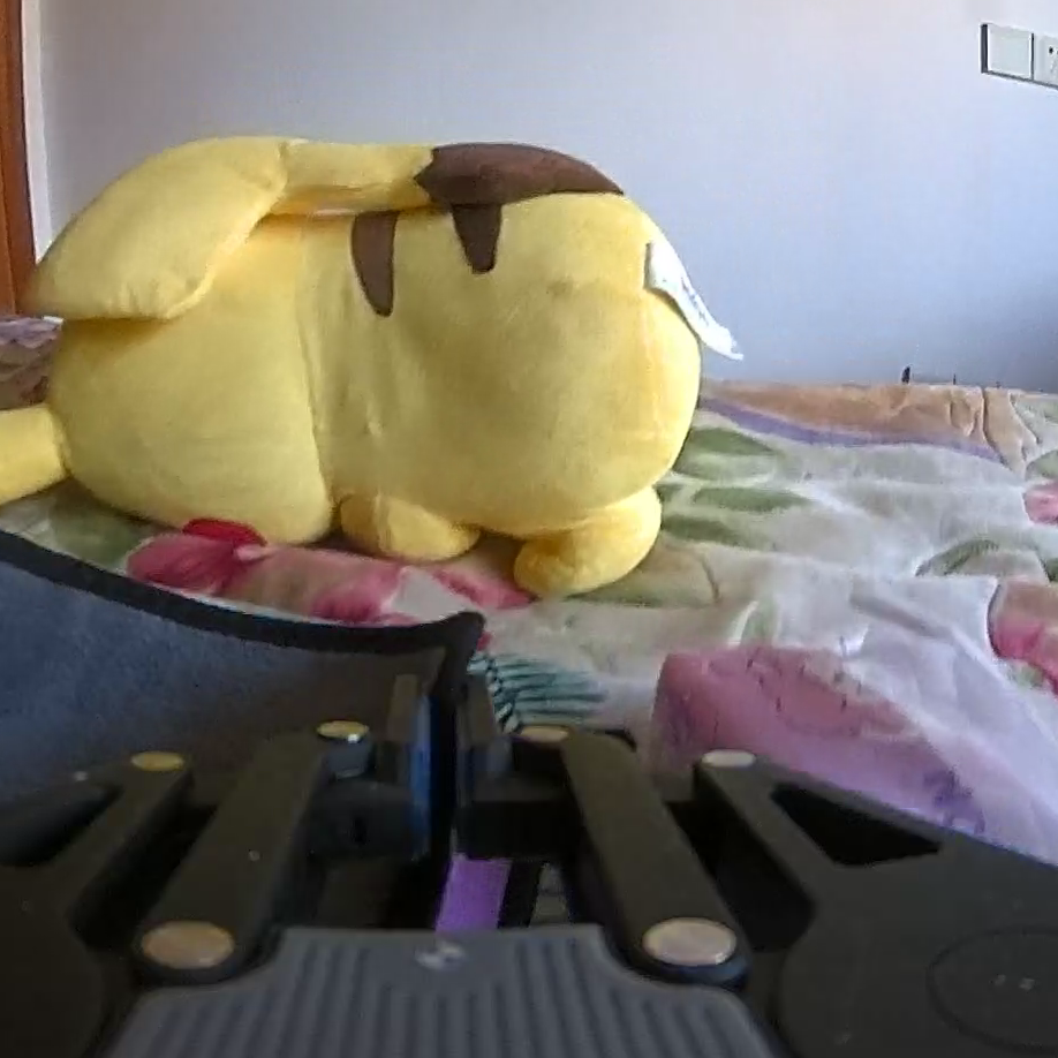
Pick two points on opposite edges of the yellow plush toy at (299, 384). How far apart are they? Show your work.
Physical size ≈ 21.8 cm
Endpoints: (277, 541), (334, 144)
Apparent size = √((334 − 277)² + (541 − 144)²) = 401 px
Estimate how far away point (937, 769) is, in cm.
18.0
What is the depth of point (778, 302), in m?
1.30
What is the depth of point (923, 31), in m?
1.04
